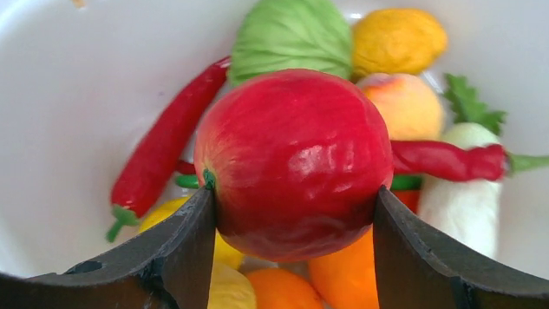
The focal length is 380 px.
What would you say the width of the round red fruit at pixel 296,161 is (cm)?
About 6.5 cm across.
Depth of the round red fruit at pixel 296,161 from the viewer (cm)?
About 12.1 cm from the camera.
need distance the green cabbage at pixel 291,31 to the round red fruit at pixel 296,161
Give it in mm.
Best guess: 139 mm.
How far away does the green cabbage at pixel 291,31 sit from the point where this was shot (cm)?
Estimated at 23.5 cm.
